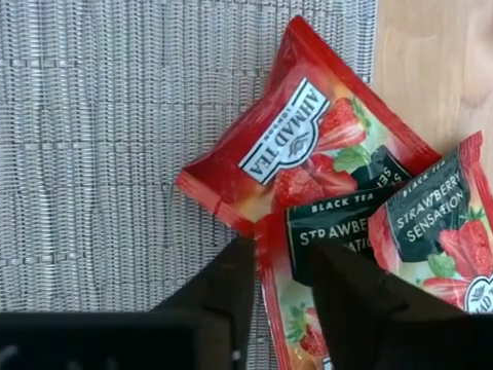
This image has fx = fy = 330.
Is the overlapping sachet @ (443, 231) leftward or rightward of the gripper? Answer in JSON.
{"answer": "right"}
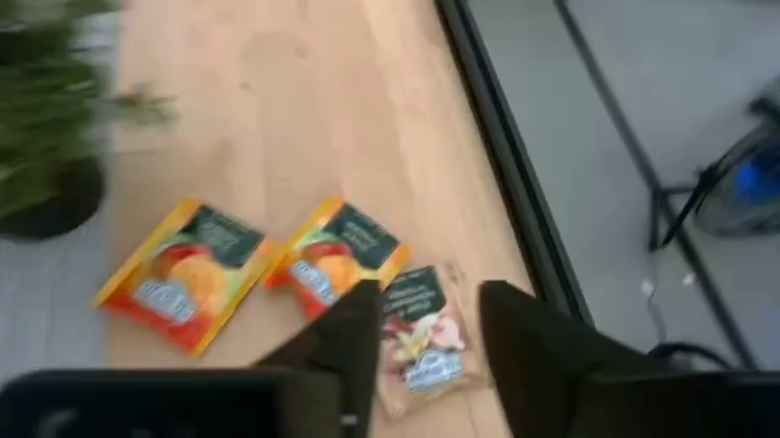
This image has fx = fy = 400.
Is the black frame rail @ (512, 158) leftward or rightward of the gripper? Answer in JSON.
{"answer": "right"}
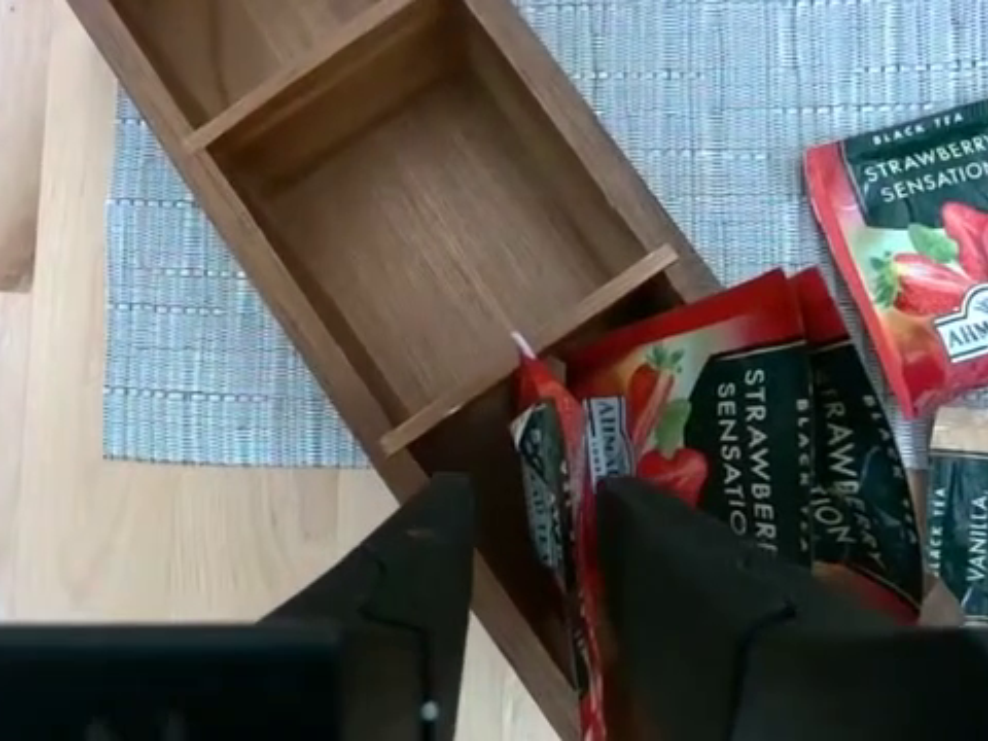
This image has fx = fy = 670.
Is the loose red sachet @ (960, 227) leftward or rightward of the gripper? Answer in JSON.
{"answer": "right"}
